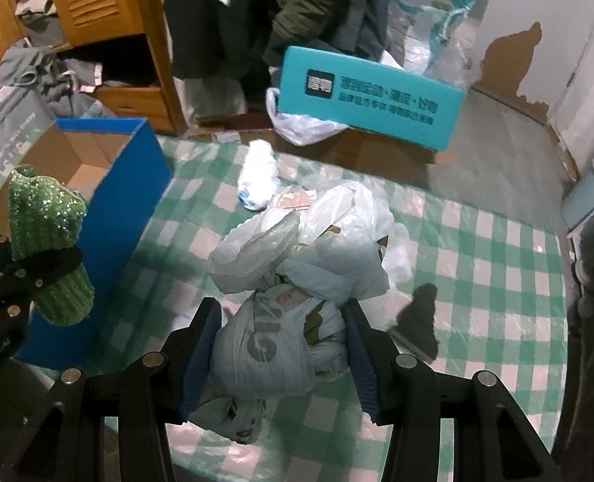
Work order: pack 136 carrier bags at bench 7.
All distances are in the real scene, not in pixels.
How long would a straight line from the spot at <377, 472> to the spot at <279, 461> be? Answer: 100 millimetres
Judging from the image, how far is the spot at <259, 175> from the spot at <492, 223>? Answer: 339 millimetres
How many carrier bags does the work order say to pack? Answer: The work order says to pack 136 carrier bags.
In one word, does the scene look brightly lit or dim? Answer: Dim
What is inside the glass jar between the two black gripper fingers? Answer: It's a plastic bag, not a glass jar.
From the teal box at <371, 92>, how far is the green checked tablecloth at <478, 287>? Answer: 372 millimetres
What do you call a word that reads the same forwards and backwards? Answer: A palindrome
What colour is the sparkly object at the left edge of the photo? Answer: The sparkly object is green.
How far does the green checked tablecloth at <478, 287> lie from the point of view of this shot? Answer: 326 millimetres
